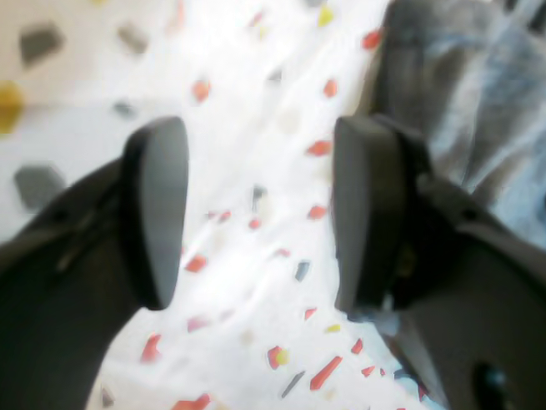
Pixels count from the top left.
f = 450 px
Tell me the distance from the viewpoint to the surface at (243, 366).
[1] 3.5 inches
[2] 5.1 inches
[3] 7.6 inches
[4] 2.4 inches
[3]

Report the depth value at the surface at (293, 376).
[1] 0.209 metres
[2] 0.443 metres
[1]

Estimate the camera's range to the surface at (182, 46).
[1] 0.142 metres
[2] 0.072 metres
[1]

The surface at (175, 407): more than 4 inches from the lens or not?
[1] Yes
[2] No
[1]

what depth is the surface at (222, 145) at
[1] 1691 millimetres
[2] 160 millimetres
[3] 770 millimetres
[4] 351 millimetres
[2]

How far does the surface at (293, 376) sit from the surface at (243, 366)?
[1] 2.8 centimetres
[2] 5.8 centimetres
[1]

